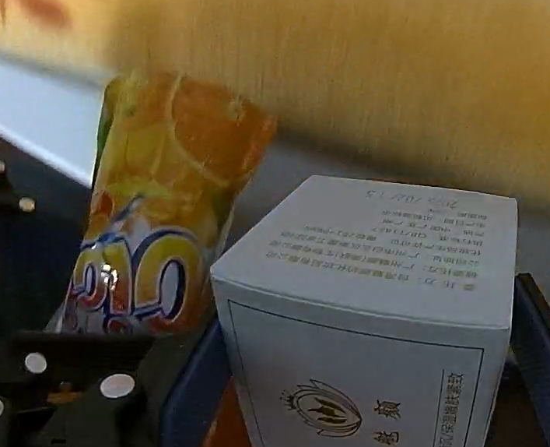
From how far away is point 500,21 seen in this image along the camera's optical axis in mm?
124

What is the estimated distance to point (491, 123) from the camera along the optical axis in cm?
13.4

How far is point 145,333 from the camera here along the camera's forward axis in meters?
0.152

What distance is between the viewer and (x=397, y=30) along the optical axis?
140 millimetres

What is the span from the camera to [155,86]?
16.3 centimetres

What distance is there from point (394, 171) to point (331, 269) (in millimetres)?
91

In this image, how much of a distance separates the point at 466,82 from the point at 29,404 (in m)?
0.162

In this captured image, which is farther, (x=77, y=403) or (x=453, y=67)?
(x=453, y=67)

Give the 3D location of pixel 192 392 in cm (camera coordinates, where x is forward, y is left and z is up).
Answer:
(8.8, 1.7, -3.3)

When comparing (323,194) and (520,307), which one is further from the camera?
(323,194)

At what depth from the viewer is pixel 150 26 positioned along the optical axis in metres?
0.194

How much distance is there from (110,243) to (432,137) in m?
0.115

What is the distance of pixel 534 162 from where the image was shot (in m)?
0.133

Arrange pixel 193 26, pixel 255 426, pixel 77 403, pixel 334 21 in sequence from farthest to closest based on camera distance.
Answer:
pixel 193 26 > pixel 334 21 > pixel 255 426 > pixel 77 403

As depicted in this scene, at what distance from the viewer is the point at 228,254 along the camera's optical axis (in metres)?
0.107

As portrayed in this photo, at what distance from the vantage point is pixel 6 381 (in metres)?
0.115

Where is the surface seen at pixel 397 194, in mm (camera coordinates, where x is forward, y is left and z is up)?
(128, -33, 8)

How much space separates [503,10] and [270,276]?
10.6cm

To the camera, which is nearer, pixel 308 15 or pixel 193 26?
pixel 308 15

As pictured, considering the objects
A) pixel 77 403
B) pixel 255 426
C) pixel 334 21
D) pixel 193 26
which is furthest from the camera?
pixel 193 26

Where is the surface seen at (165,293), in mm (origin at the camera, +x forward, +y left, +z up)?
(157, 37, -24)

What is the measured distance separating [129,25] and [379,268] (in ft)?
0.553

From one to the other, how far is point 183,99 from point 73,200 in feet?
1.137
